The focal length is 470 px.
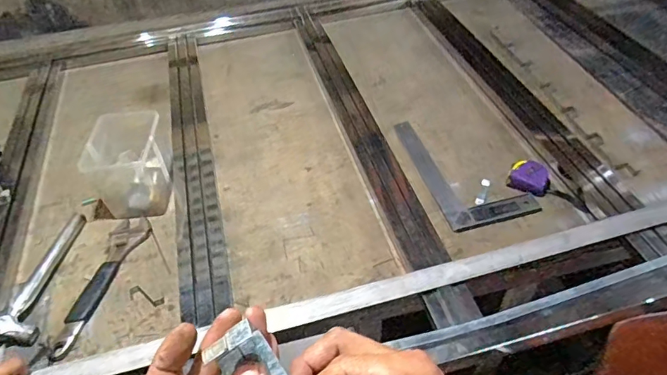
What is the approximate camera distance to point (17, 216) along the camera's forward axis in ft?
3.139

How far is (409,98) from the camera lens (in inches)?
45.58

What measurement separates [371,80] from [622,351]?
0.857 m

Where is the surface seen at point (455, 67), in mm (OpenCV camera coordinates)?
(320, -315, 1223)

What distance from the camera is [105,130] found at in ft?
3.064

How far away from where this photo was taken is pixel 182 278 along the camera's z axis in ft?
2.714

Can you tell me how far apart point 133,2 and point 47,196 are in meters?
1.285

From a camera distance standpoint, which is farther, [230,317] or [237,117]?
[237,117]

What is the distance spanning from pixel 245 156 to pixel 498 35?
773 millimetres

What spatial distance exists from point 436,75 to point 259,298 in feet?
2.425

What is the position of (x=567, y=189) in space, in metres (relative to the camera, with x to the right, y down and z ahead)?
(0.467, 0.004, 0.932)

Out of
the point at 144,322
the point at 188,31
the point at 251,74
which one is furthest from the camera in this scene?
the point at 188,31

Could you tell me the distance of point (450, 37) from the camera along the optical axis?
131.0 cm

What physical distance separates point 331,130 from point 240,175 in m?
0.238

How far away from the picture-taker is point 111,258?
881 millimetres

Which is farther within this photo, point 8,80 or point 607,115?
point 8,80

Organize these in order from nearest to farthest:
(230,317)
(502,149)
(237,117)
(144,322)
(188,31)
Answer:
(230,317), (144,322), (502,149), (237,117), (188,31)

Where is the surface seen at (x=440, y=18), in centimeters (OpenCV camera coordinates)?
(31.4, -49.6, 136.7)

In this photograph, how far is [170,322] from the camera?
0.789 m

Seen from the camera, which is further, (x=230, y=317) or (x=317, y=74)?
(x=317, y=74)

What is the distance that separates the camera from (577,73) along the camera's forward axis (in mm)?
1202

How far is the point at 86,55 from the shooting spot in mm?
1368

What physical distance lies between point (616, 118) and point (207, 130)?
37.55 inches
